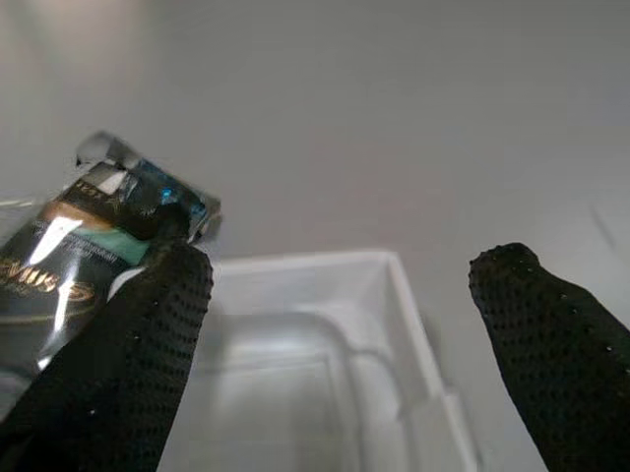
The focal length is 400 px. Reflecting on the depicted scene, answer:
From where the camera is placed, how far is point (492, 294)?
9.1 centimetres

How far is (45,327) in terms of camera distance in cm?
13.7

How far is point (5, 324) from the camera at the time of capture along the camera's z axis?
0.136 metres

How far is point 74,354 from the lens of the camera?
0.202ft

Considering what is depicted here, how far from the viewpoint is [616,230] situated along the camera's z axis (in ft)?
0.649

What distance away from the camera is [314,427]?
0.139 meters

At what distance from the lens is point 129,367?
0.204ft

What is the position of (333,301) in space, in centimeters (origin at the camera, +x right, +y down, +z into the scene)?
(0.6, 2.7, 15.8)

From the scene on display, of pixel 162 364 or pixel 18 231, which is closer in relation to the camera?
pixel 162 364

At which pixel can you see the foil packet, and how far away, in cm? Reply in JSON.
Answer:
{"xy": [89, 246], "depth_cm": 15.0}

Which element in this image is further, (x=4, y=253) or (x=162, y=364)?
(x=4, y=253)

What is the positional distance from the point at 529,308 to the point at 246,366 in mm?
107

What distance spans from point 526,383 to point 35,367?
0.147 metres

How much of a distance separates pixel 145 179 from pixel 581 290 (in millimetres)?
159

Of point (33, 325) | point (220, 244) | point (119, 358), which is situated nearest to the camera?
point (119, 358)

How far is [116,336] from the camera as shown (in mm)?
64

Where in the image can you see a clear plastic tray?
(324, 344)

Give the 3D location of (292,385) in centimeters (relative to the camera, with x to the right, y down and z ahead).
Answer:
(-0.9, 5.7, 14.8)

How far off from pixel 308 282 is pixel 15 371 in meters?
0.104
